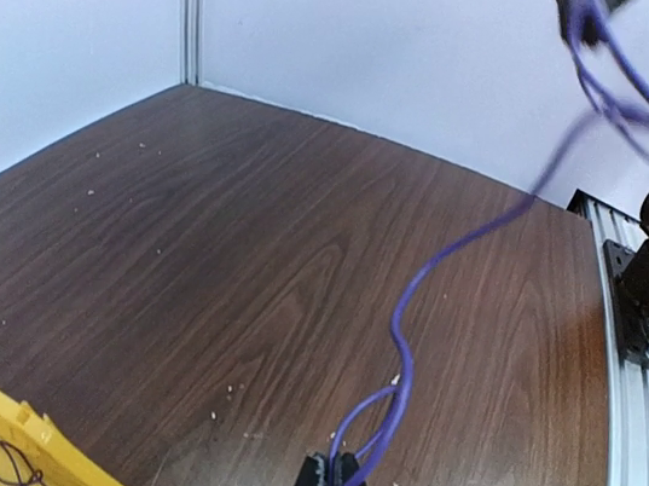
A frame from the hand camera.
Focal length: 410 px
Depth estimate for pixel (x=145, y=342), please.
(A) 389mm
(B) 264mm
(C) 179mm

B

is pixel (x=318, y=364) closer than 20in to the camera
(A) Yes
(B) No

A

